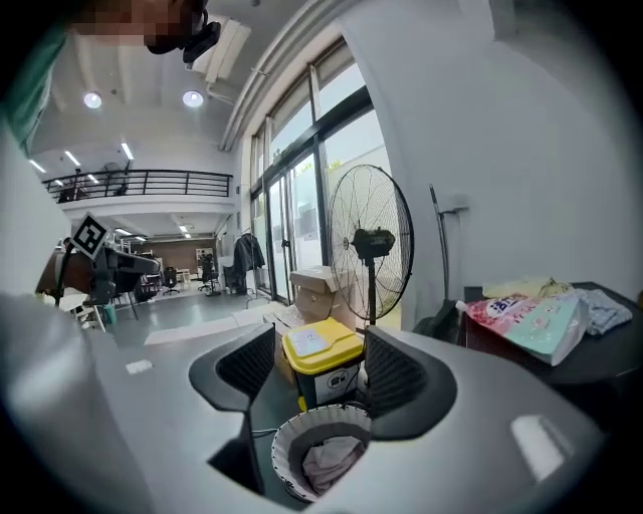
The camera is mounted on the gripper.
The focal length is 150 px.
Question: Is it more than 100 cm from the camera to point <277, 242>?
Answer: yes

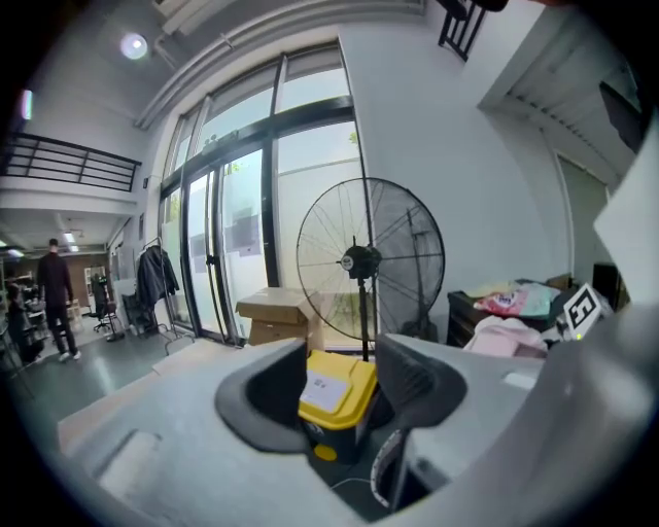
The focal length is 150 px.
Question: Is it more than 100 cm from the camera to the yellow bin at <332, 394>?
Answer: no

